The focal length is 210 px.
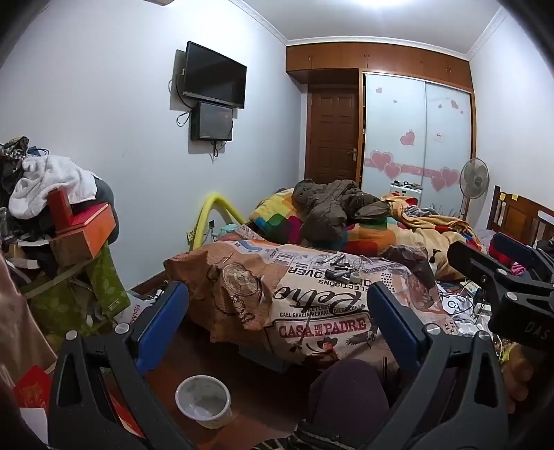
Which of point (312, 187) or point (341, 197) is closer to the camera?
point (341, 197)

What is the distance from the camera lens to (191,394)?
21.38 inches

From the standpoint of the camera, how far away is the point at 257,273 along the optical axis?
28.18 inches

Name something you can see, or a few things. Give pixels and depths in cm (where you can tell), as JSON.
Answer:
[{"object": "bed", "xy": [312, 305], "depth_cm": 59.3}, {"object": "tape roll", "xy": [356, 276], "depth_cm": 66.4}, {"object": "pale plastic cup", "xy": [203, 401]}]

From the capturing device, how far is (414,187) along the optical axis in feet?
6.16

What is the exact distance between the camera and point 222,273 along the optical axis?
0.64 m

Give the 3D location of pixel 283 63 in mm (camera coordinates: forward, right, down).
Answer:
(2269, 78, -2142)

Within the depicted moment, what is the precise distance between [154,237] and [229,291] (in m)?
0.92

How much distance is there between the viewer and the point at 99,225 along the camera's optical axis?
1.657 ft

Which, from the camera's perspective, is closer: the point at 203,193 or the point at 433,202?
the point at 203,193

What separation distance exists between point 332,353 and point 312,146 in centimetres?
314.4

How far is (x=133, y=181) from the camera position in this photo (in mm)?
1029

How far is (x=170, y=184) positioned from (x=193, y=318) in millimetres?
933

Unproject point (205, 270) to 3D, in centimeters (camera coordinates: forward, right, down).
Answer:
(68.1, -24.5, 16.0)

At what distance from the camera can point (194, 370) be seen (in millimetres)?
727

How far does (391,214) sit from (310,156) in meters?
2.39

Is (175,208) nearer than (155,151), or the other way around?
(155,151)

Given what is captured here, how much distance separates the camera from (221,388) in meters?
0.54
